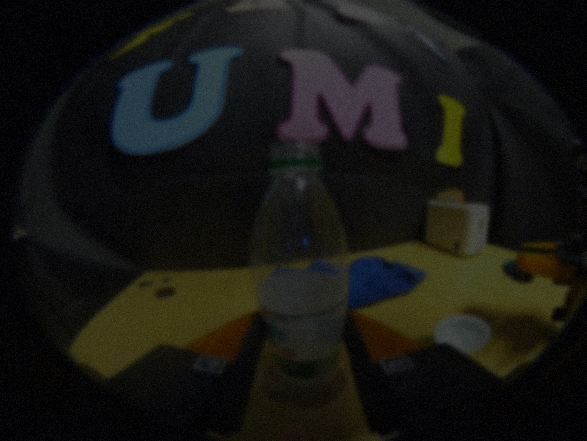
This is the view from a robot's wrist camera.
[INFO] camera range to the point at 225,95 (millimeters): 317
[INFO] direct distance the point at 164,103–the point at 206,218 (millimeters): 327
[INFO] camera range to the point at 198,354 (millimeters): 65
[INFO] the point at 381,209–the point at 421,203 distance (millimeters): 173
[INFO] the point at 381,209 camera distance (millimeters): 512
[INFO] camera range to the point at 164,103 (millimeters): 281
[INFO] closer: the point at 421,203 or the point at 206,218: point at 206,218
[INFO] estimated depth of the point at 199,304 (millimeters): 331
